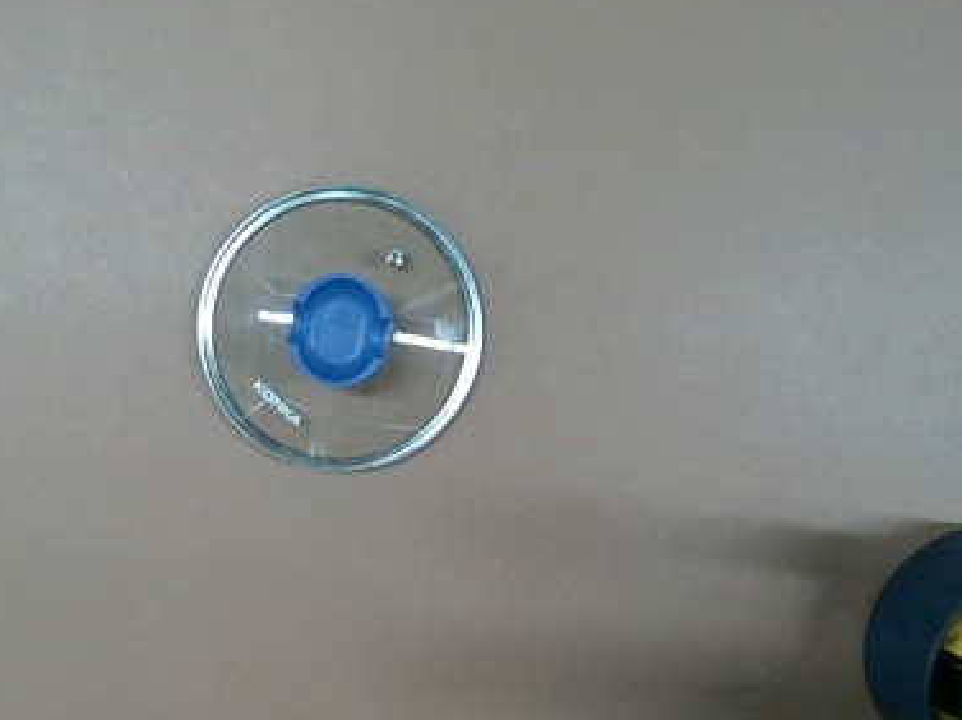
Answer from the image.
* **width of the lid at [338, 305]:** 171 mm
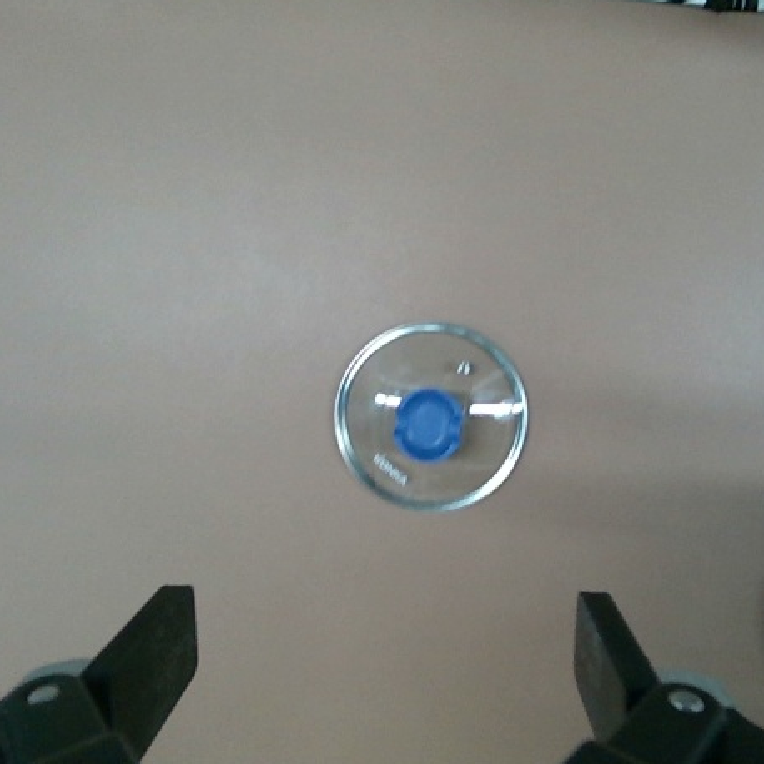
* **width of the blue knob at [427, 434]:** 55 mm
